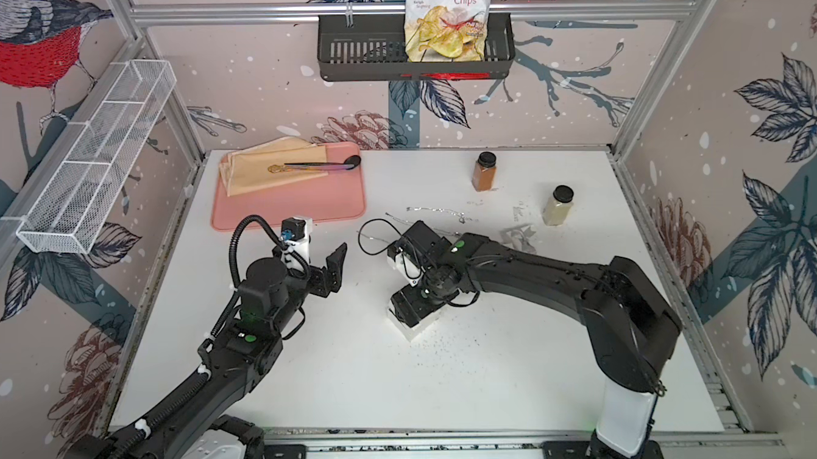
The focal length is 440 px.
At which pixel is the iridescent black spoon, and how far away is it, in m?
(354, 162), 1.189 m
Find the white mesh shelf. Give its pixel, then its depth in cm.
(96, 151), 80.1 cm
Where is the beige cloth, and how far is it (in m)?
(245, 171), 1.185 m
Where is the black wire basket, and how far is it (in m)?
(353, 47), 0.955 m
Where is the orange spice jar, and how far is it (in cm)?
(484, 175), 110.4 cm
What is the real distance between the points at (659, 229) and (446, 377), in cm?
67.5
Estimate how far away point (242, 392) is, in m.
0.579
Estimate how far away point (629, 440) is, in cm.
60.7
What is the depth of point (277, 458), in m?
0.752
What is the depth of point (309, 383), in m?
0.859
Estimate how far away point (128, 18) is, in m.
0.928
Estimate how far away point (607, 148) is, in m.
1.260
